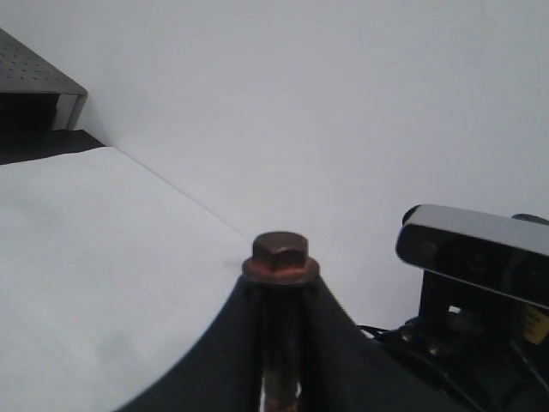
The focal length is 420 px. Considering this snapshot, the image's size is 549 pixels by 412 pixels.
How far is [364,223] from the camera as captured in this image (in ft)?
2.034

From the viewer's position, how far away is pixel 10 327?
381 millimetres

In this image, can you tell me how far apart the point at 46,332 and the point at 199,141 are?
0.377 m

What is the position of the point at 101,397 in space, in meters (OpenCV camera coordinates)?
(-0.150, 0.181, 0.369)

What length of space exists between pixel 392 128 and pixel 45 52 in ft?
2.073

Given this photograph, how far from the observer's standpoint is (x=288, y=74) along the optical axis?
62.3 centimetres

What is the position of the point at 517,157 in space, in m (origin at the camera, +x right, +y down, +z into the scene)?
(0.303, -0.038, 0.535)

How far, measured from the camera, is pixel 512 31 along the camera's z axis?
0.515 m

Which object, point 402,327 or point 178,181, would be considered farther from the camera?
point 178,181

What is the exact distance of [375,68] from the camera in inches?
22.75

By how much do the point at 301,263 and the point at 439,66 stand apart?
0.515 metres

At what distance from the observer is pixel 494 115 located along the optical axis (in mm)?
537

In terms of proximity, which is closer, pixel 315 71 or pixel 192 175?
pixel 315 71

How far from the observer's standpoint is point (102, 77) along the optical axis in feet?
2.439

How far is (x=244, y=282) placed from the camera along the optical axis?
0.108 meters

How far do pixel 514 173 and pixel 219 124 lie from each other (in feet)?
1.389

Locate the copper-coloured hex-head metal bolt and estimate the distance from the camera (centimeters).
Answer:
(280, 256), 10.8 centimeters
